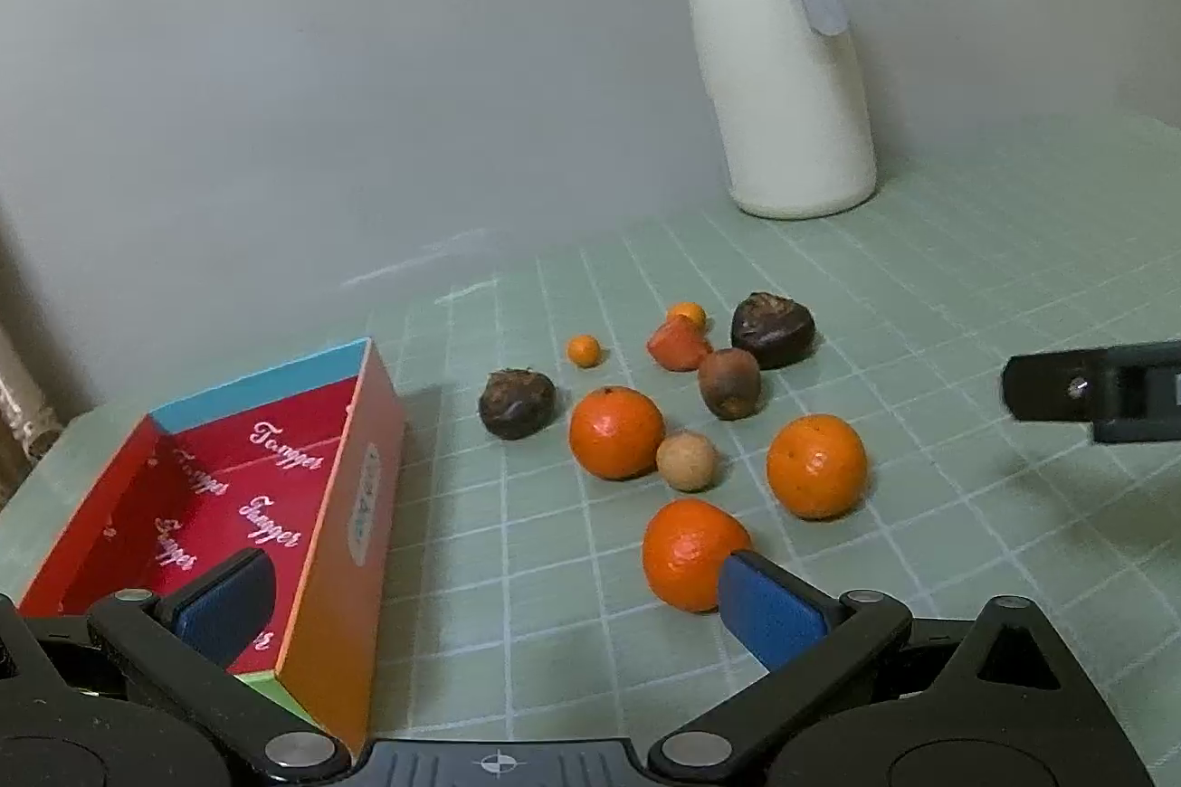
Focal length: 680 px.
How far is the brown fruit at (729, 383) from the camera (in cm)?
31.2
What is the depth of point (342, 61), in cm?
53.4
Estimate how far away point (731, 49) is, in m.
0.417
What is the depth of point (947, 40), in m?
0.487
